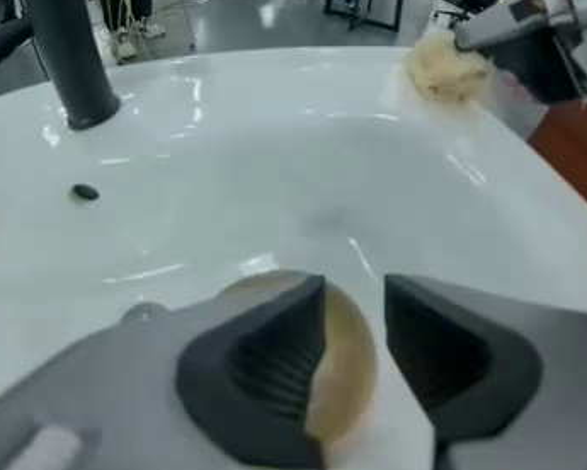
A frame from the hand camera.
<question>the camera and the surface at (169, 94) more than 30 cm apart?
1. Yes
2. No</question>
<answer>2.</answer>
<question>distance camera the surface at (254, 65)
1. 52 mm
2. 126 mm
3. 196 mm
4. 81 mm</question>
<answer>3.</answer>
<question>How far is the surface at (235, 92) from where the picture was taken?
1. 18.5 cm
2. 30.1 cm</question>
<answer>1.</answer>
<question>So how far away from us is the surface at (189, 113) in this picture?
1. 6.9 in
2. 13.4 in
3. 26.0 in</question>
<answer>1.</answer>
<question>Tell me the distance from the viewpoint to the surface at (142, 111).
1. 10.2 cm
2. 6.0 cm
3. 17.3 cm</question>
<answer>3.</answer>
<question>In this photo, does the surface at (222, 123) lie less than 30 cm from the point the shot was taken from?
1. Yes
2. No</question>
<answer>1.</answer>
